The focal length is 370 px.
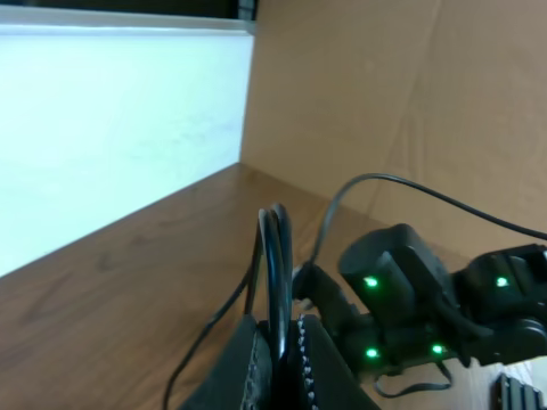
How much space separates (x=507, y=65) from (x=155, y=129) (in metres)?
0.713

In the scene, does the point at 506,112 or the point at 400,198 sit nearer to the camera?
the point at 506,112

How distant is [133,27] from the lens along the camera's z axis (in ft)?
2.030

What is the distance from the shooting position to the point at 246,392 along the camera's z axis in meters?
0.064

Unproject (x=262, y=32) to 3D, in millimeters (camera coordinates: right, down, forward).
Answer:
(-27, -433, 925)

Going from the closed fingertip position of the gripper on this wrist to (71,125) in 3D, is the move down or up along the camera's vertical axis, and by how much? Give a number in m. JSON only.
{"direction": "up", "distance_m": 0.160}

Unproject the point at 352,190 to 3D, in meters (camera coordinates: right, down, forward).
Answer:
(0.209, -0.038, 0.973)

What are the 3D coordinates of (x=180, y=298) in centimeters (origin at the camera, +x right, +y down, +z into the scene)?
(-15.3, 15.5, 61.3)

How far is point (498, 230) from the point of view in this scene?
84.8cm

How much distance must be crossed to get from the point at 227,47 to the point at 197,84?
125 millimetres

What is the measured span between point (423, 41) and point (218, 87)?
1.536ft

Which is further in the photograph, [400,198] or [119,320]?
[400,198]

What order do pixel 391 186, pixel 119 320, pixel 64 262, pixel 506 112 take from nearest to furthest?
1. pixel 119 320
2. pixel 64 262
3. pixel 506 112
4. pixel 391 186

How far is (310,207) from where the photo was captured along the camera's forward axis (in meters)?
0.961

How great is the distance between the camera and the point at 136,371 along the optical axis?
48.9cm

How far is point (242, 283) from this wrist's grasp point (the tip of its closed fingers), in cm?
55.2

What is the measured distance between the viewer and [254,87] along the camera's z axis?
39.11 inches

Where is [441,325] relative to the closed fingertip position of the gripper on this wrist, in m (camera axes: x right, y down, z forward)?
(0.135, 0.063, 0.200)

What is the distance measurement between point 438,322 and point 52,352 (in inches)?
18.81

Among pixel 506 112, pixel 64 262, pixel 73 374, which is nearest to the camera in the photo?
pixel 73 374

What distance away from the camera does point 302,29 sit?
0.874 metres

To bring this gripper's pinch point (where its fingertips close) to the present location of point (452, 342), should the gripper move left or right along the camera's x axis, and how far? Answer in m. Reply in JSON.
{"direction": "right", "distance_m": 0.144}

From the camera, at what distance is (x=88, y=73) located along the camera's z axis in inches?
23.02

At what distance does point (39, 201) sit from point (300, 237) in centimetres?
50.1

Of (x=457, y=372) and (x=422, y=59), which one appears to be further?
(x=422, y=59)

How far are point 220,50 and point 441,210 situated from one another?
644 mm

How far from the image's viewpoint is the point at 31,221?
0.592 meters
